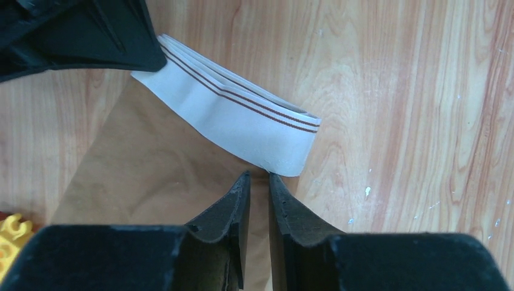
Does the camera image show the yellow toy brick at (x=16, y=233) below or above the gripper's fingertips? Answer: Below.
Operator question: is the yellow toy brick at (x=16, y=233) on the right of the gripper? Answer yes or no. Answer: No.
